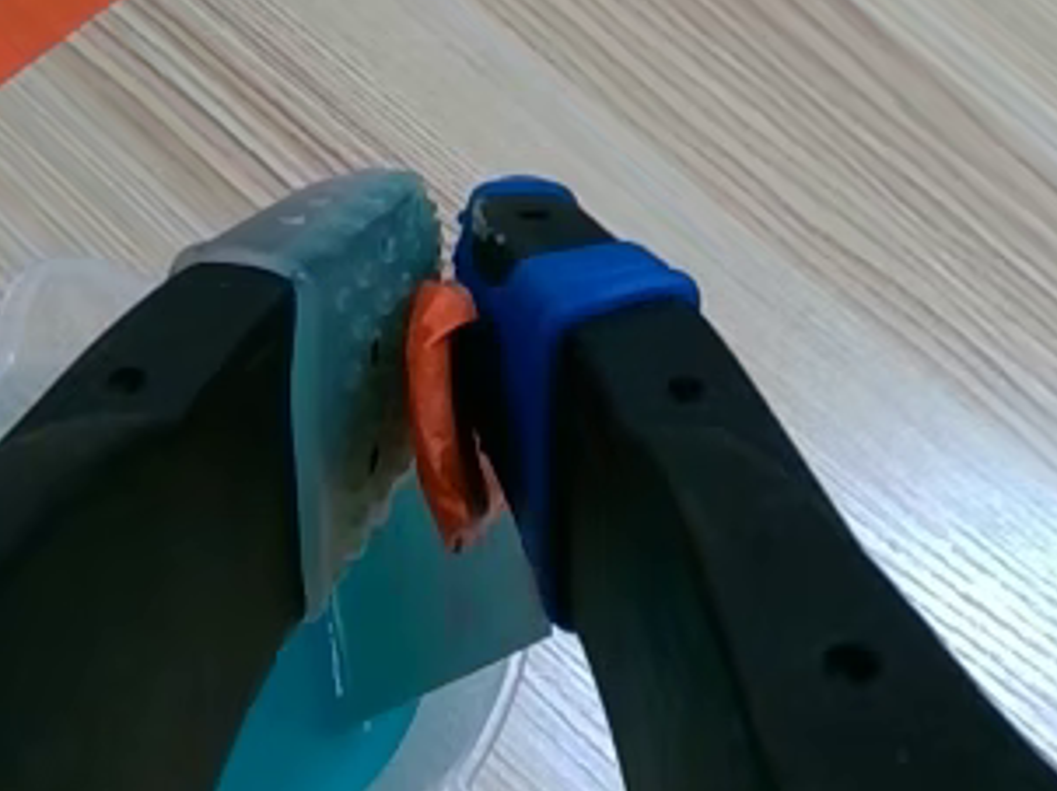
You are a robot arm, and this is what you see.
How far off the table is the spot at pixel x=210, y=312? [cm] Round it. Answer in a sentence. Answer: Measured up from the table, the spot at pixel x=210, y=312 is at 20 cm.
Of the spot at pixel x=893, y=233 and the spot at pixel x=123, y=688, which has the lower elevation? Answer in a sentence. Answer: Of the spot at pixel x=893, y=233 and the spot at pixel x=123, y=688, the spot at pixel x=893, y=233 is lower.
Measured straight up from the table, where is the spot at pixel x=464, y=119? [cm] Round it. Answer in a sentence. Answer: Measured up from the table, the spot at pixel x=464, y=119 is at 0 cm.
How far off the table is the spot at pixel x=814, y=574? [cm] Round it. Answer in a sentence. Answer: Relative to the table, the height of the spot at pixel x=814, y=574 is 23 cm.
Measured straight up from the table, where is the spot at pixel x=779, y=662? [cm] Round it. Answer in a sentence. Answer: Relative to the table, the height of the spot at pixel x=779, y=662 is 23 cm.
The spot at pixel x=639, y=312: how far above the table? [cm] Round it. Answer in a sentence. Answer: Measured up from the table, the spot at pixel x=639, y=312 is at 21 cm.
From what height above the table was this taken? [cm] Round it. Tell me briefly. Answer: The lens's height over the table is 30 cm.
